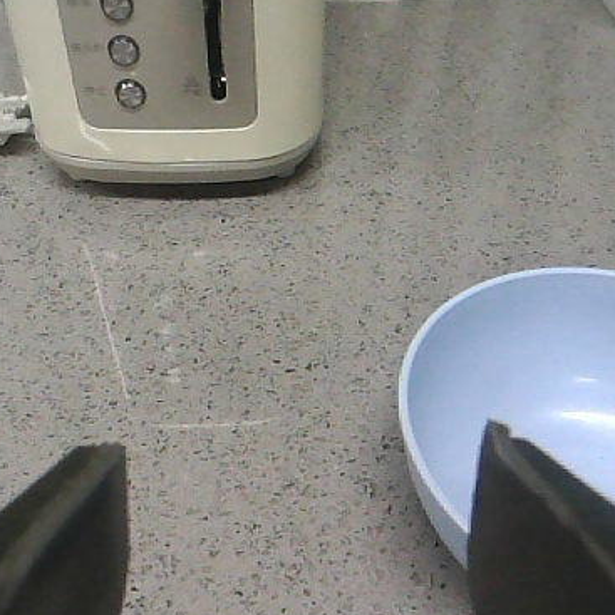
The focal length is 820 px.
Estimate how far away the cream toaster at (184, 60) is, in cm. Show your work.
Real size: about 13.9 cm
Opposite edges: (19, 60), (320, 60)
Size in the image = 320 - 19 = 301 px
Depth = focal length * real size / size in the image = 820 * 13.9 / 301 = 37.9 cm
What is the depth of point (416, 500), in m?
0.290
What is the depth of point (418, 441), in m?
0.260
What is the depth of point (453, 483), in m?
0.282
